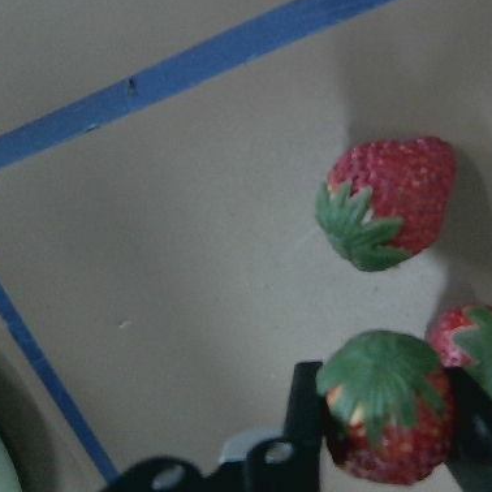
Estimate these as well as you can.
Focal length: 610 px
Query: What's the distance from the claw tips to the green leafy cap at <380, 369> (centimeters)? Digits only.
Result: 2.7
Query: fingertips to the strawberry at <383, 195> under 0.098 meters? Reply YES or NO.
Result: YES
